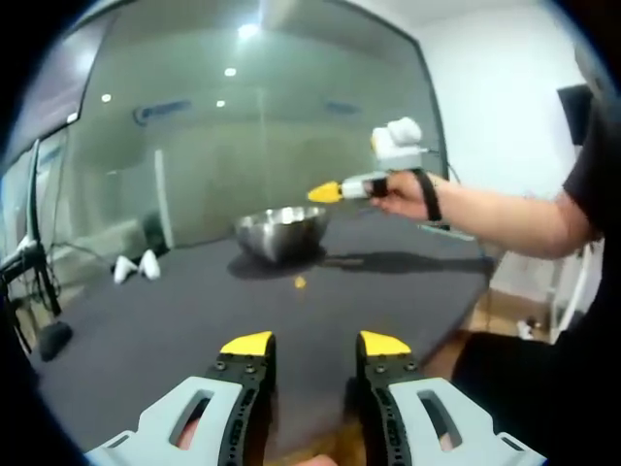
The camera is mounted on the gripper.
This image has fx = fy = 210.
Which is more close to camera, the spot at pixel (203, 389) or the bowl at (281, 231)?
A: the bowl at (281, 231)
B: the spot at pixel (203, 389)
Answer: B
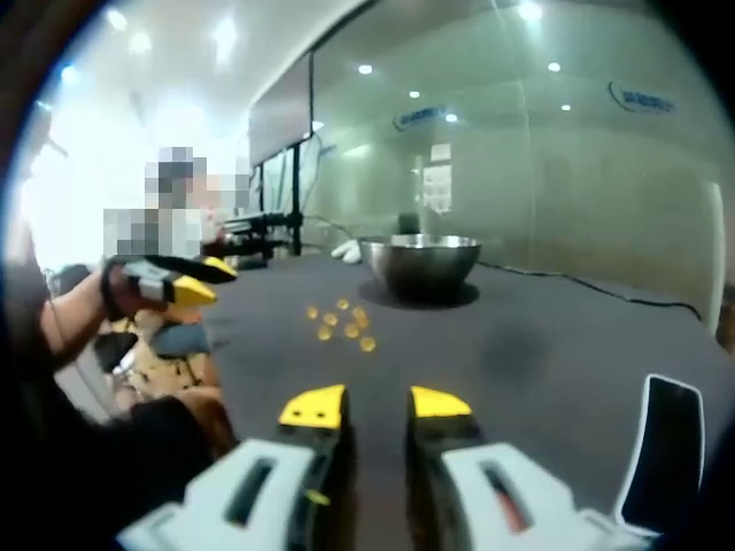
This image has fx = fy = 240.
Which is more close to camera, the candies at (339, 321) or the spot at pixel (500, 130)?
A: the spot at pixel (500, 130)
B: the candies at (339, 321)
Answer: B
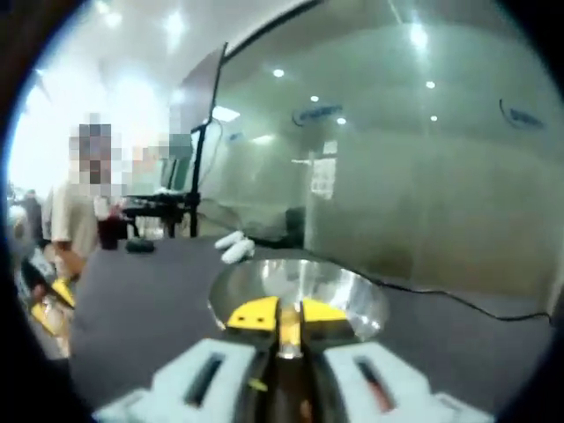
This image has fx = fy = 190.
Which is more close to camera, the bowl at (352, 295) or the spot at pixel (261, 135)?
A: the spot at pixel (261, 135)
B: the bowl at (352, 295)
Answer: B
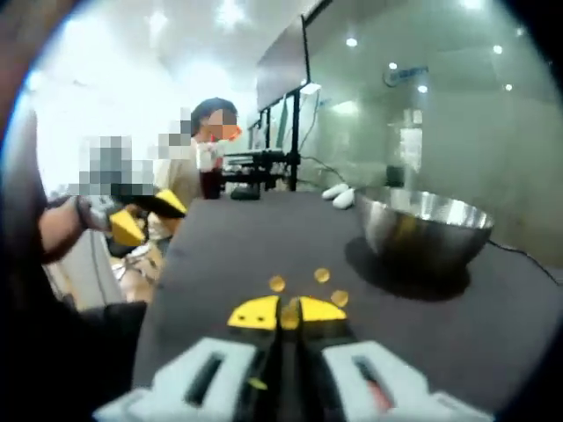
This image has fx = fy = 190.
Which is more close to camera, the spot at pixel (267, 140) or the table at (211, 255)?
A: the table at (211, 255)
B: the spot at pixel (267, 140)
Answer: A
